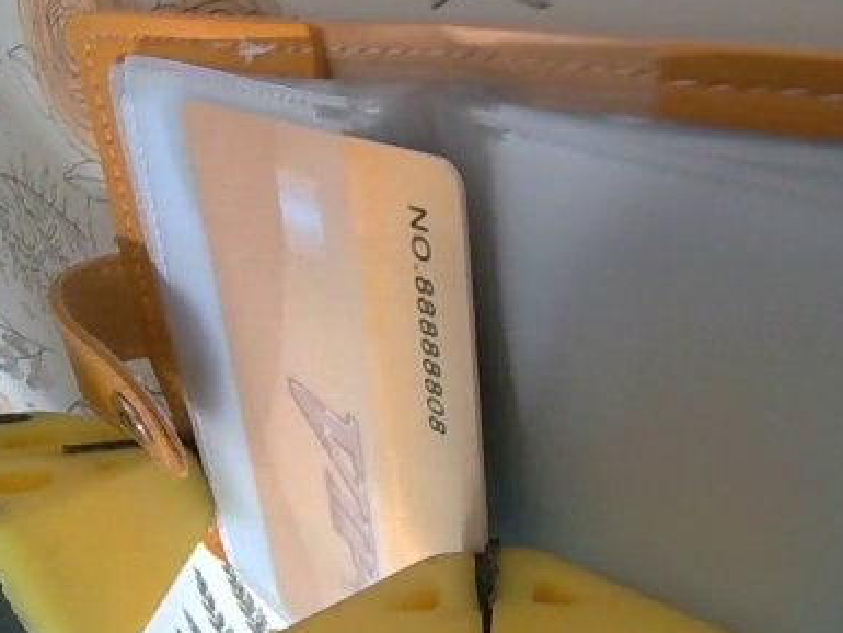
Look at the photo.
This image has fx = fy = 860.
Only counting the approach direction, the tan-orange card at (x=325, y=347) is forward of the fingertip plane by 1.9 cm.
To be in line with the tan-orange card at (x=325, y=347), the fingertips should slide 1.9 cm left.
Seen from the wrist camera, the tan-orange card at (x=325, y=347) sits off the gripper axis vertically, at 2.0 cm up.
